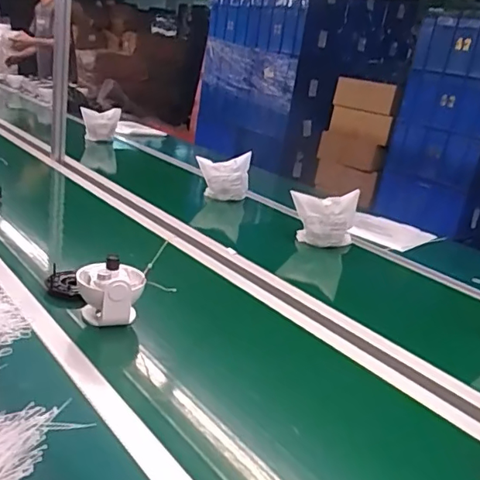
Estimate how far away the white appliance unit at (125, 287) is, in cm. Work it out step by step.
Edges: (83, 319), (168, 241)
True span ≈ 20.5 cm
Span in the image = √((168 − 83)² + (319 − 241)²) = 115 px
Focal length ≈ 530 px
Distance from the camera = focal length × true span / span in the image = 530 × 20.5 / 115 = 94.5 cm
